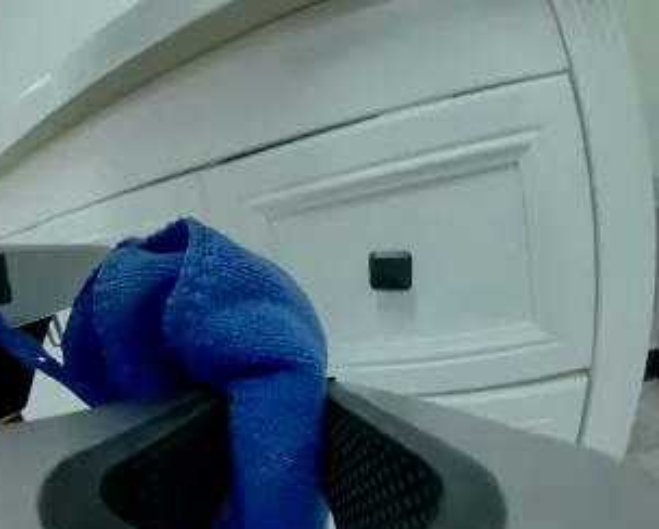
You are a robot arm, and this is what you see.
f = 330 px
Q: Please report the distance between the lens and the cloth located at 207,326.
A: Approx. 8.3cm.
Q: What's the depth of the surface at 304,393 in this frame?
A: Approx. 9.5cm.
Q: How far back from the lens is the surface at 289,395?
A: Approx. 9.3cm.
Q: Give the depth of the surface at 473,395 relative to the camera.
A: Approx. 25.9cm.
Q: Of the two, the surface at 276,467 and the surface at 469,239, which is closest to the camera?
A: The surface at 276,467.
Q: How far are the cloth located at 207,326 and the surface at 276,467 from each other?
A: Approx. 4.8cm.
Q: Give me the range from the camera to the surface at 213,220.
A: Approx. 26.3cm.
